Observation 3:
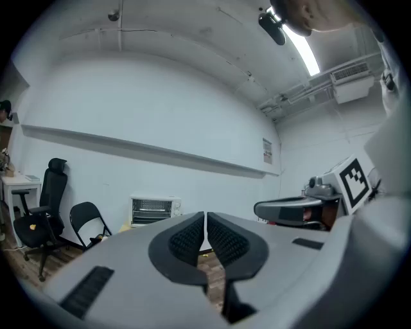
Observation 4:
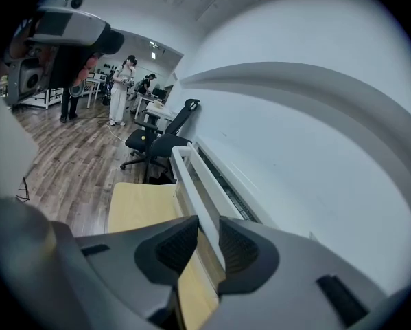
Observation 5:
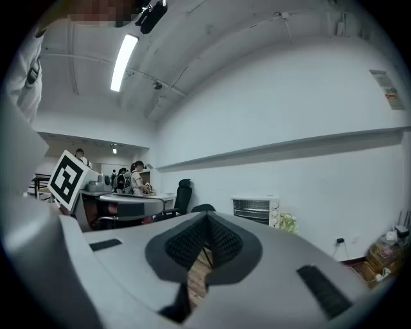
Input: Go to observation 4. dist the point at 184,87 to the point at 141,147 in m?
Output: I get 1.86 m.
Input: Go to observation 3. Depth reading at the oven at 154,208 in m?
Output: It's 0.91 m away.
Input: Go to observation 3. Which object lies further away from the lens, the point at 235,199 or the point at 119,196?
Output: The point at 235,199.
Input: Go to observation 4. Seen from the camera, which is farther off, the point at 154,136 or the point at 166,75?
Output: The point at 166,75.
